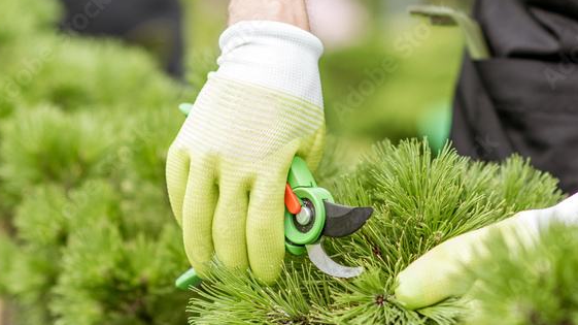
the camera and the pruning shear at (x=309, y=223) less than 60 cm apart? No.
